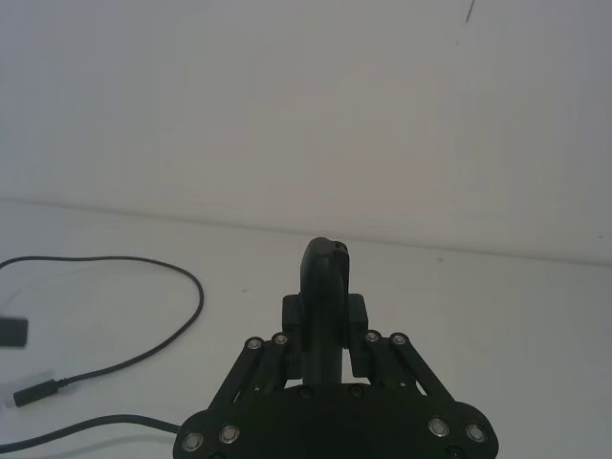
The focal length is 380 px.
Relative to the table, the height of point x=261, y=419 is 0.18 m.
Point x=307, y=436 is 0.18 m above the table.
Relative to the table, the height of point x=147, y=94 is 0.20 m.
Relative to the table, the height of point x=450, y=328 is 0.00 m.
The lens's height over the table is 0.26 m.
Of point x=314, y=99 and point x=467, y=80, point x=314, y=99 is lower.
